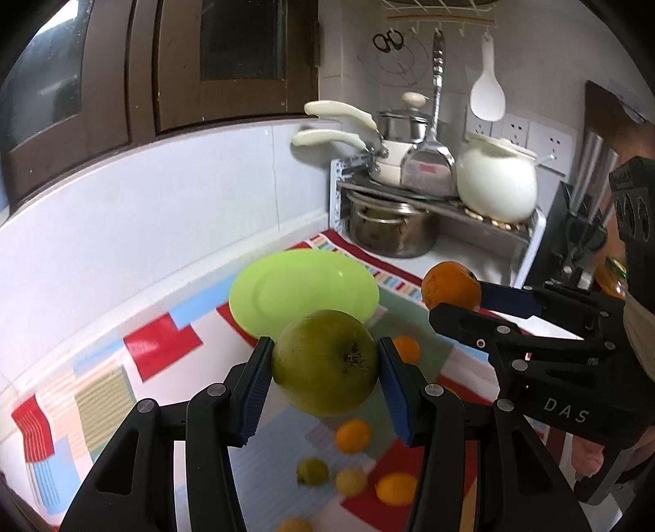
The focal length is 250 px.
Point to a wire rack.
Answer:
(528, 228)

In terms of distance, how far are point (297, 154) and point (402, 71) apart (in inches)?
11.80

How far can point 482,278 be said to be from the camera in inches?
16.95

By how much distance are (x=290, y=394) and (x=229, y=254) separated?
0.346 metres

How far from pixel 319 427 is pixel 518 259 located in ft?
1.664

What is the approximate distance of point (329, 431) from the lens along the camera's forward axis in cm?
21.8

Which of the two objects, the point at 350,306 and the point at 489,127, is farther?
the point at 489,127

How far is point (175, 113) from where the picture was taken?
27.5cm

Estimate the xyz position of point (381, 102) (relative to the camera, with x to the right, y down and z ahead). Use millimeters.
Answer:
(130, -403, 469)

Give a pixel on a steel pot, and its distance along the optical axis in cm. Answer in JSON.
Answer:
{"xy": [390, 231], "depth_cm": 44.4}

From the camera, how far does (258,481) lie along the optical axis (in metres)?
0.170

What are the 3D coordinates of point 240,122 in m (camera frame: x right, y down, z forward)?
(-0.148, -0.274, 0.366)

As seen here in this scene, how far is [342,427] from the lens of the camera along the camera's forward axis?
0.661 feet

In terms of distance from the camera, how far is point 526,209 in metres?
0.289

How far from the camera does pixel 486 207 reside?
12.64 inches

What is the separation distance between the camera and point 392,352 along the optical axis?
10.0cm

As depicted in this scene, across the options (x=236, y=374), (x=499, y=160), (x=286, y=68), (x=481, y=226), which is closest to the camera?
(x=236, y=374)

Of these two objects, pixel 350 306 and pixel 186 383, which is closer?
pixel 186 383

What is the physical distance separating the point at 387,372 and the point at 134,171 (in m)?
0.341
